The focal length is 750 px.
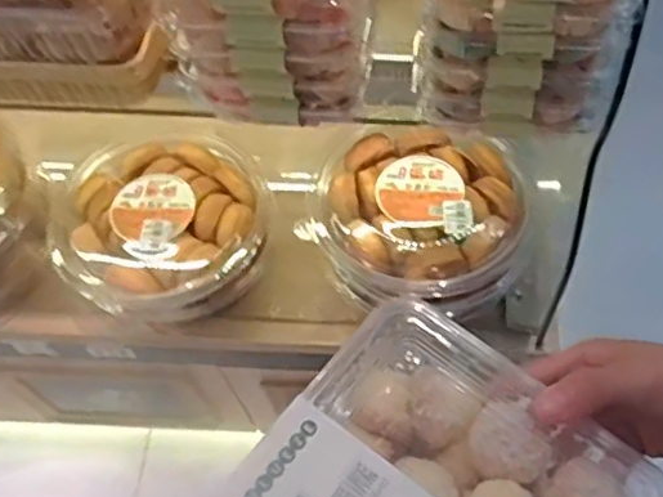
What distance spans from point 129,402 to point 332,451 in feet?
3.49

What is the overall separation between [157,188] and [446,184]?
346mm

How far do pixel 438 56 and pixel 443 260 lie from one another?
0.900 ft

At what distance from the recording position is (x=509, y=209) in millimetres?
807

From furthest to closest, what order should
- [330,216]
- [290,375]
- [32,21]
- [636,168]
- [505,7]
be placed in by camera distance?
1. [636,168]
2. [290,375]
3. [330,216]
4. [32,21]
5. [505,7]

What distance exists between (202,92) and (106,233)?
13.56 inches

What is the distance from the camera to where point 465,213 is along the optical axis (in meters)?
0.79

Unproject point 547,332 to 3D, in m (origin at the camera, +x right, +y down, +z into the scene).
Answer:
(0.273, 0.106, 0.922)

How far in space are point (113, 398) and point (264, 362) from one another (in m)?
0.37

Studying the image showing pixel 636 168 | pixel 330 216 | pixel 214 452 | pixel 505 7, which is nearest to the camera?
pixel 505 7

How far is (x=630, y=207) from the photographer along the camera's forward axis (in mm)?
2011

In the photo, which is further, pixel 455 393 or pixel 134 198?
pixel 134 198

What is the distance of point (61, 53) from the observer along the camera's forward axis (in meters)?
0.60

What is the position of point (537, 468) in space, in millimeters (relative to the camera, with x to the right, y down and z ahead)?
(90, 95, 321)

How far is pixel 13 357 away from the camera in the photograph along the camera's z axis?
3.710ft

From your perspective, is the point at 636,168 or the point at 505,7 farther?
the point at 636,168

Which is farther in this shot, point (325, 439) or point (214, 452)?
point (214, 452)

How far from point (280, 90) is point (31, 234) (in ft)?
1.74

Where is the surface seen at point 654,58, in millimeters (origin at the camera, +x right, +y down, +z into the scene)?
(862, -507, 1892)

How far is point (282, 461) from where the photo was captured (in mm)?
320

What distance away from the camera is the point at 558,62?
0.53 metres

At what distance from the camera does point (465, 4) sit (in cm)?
48.6

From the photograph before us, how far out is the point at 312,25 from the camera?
0.53 meters
